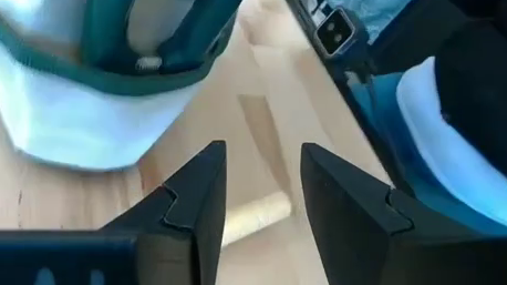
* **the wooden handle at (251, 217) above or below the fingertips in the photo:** below
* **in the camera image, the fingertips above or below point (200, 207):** above
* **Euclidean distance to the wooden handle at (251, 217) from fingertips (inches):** 4.7
